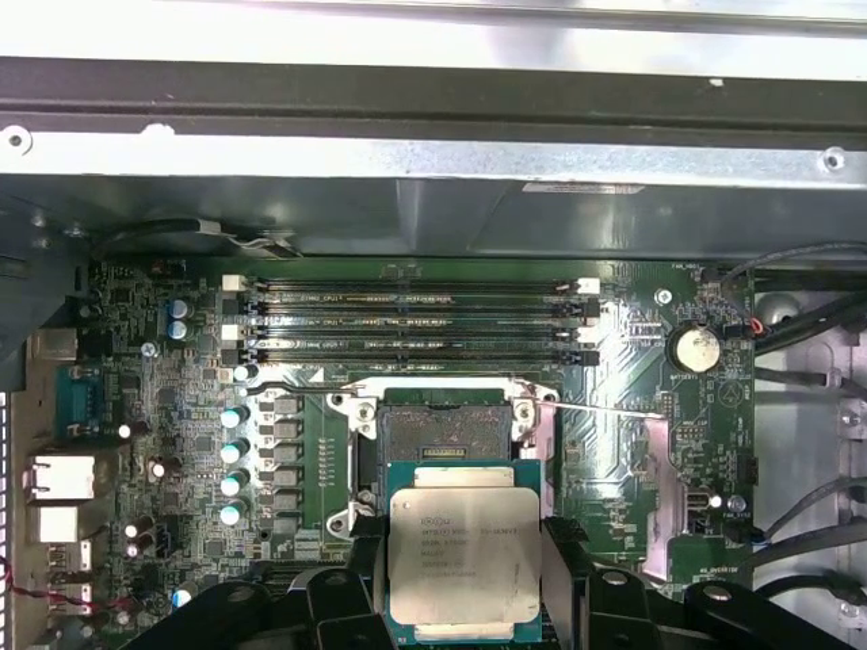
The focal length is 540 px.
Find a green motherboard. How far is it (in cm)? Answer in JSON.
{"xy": [627, 339], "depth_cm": 24.4}
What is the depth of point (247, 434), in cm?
23.7
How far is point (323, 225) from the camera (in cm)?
18.5
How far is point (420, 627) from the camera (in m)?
0.15
